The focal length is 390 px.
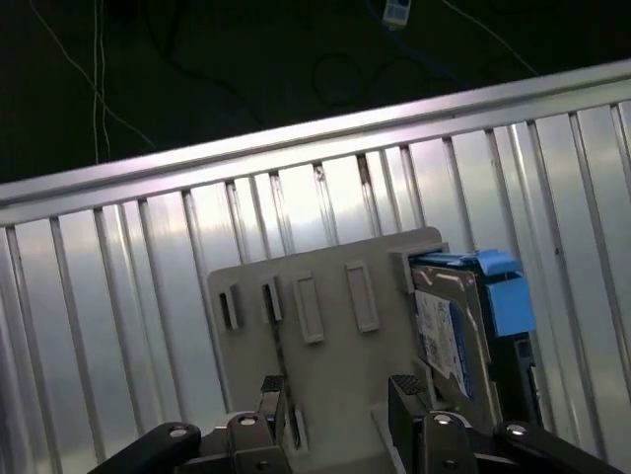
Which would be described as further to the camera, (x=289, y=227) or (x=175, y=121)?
(x=175, y=121)

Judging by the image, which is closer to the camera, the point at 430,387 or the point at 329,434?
the point at 430,387

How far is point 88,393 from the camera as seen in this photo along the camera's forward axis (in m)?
0.34

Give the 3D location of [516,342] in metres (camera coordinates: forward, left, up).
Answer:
(0.193, -0.101, -0.050)

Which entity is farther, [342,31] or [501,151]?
[342,31]

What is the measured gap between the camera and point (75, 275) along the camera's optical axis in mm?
342

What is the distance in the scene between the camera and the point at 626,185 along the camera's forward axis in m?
0.35

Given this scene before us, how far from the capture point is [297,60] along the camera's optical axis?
1.17 m

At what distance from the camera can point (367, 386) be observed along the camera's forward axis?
1.102 feet

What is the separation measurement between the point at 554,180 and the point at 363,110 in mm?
891

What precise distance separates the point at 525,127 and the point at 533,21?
1.12 m

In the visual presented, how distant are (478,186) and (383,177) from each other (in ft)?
0.29

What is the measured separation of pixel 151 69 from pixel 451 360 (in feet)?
4.03

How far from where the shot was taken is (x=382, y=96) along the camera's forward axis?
1.17m

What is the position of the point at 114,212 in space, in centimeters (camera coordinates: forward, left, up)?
(34.4, 17.5, 2.5)

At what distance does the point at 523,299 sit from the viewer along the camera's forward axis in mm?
190

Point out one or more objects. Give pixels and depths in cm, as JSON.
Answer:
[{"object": "grey fixture", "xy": [315, 296], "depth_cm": 33.1}, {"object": "disk", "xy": [449, 336], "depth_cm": 24.6}]

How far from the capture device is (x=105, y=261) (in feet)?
1.13
